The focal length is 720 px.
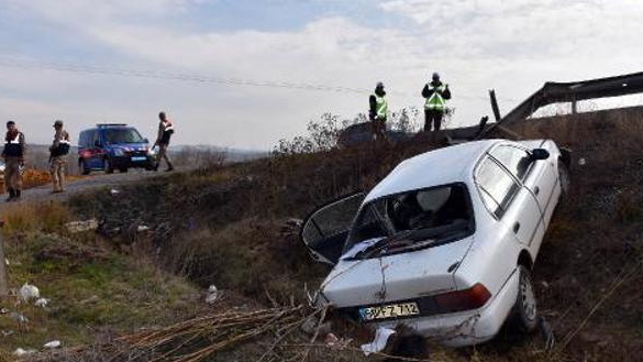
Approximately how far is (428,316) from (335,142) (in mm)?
9550

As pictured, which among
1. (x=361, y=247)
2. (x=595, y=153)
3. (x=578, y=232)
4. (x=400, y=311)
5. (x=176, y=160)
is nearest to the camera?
(x=400, y=311)

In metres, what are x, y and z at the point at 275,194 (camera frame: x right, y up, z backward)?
(-0.87, -0.25, -13.57)

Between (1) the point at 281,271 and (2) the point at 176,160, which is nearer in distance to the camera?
(1) the point at 281,271

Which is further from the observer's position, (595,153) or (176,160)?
(176,160)

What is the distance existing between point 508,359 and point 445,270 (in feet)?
3.24

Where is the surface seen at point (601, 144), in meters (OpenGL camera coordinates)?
(4.18, 0.54, -10.65)

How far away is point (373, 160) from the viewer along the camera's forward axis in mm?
12797

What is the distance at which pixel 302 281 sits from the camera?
998 centimetres

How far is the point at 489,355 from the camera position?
5.90 metres

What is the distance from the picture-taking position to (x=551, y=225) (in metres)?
8.52

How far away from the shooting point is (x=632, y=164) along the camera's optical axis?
9.69m

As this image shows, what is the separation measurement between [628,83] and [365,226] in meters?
6.38

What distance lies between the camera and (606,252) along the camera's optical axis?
7.80 metres

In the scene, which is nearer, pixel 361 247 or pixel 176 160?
pixel 361 247

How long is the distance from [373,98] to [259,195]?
3.61 m

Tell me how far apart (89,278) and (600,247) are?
6.63 meters

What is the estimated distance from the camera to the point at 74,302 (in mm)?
8705

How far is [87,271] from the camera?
10.2m

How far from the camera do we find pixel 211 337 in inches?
248

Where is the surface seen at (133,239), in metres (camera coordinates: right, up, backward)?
(-3.50, -1.09, -13.39)

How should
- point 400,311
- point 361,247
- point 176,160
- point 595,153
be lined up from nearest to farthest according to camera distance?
point 400,311, point 361,247, point 595,153, point 176,160

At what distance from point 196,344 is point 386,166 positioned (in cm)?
671
